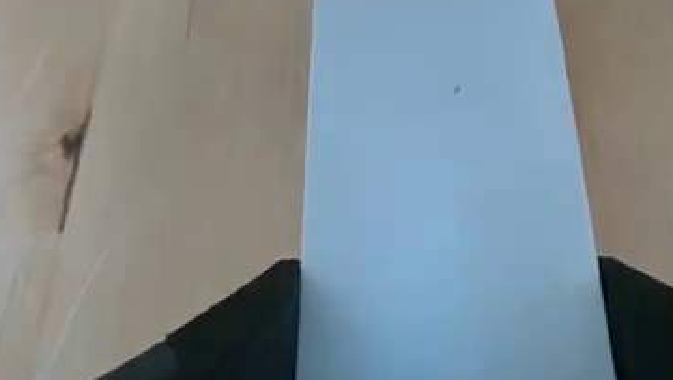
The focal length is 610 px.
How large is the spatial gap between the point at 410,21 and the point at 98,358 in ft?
0.33

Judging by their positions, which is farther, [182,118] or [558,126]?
[182,118]

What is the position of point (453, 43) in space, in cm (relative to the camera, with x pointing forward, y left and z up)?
(11.0, -2.1, 2.6)

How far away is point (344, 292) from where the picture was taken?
96mm

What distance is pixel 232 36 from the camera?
173 mm

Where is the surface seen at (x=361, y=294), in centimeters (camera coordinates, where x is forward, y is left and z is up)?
(9.6, -0.4, -1.6)

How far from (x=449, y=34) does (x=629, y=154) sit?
6.4 cm

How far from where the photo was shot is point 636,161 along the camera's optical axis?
14.2 centimetres

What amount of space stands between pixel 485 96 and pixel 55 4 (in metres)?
0.14

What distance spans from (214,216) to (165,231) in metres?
0.01

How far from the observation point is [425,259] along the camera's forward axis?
0.10 m

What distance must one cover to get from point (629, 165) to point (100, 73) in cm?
14.2

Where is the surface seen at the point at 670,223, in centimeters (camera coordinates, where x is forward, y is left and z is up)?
(13.5, -7.8, -0.8)

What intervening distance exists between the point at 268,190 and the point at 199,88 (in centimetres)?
3.7

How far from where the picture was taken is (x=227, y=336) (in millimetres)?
76

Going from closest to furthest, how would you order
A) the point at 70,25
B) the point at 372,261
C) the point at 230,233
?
1. the point at 372,261
2. the point at 230,233
3. the point at 70,25

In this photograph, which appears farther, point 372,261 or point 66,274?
point 66,274

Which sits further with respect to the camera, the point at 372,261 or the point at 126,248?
the point at 126,248

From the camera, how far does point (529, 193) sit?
0.321 ft

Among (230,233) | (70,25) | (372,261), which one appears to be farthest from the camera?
(70,25)

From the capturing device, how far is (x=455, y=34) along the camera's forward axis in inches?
4.33

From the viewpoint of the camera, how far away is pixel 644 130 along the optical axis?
14.5 cm

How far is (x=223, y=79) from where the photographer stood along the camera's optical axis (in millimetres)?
168
